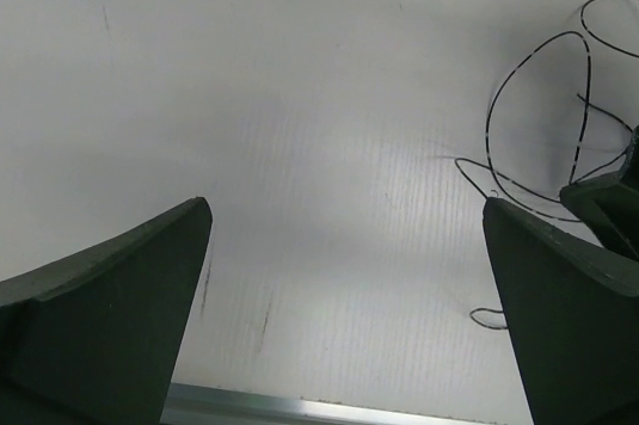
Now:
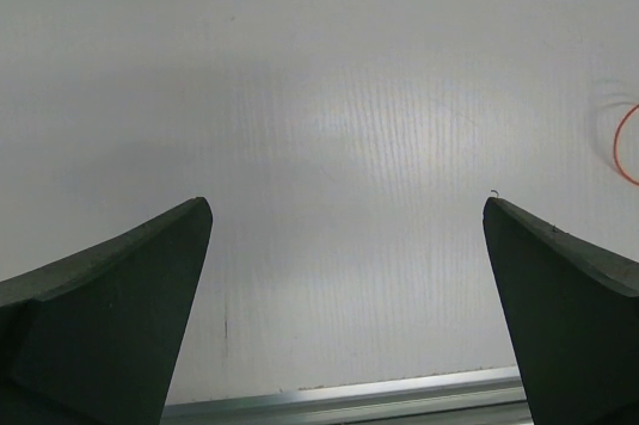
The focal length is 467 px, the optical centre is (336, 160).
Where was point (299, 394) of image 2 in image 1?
[316, 406]
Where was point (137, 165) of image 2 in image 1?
[224, 154]
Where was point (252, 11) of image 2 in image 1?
[355, 42]
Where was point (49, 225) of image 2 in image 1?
[134, 190]
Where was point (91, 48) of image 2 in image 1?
[210, 44]
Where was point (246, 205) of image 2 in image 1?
[311, 213]
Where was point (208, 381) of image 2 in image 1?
[237, 371]
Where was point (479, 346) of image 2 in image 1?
[497, 400]
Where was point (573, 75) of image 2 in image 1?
hidden
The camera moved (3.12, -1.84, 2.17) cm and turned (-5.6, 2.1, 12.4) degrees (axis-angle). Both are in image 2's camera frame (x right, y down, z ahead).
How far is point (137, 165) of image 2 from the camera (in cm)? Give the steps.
Same point in image 1: (224, 154)
Lens distortion: small
Without the rotation = (224, 154) rotated by (5.6, -2.1, -12.4) degrees = (202, 135)
Shift in x = 202 - 137 = 65 px
Pixels from centre = 202 - 336 = -134 px
Depth = (focal length * move right - pixels from centre * move ahead) / shift = (467 * 3.12 - (-134) * 2.17) / 65 = (1457.04 - (-290.78)) / 65 = 1747.82 / 65 = 26.9 cm
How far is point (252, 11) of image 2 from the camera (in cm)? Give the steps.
Same point in image 1: (355, 42)
Lens distortion: small
Without the rotation = (355, 42) rotated by (5.6, -2.1, -12.4) degrees = (307, -7)
Shift in x = 307 - 252 = 55 px
Pixels from centre = 307 - 336 = -29 px
Depth = (focal length * move right - pixels from centre * move ahead) / shift = (467 * 3.12 - (-29) * 2.17) / 55 = (1457.04 - (-62.93)) / 55 = 1519.97 / 55 = 27.6 cm
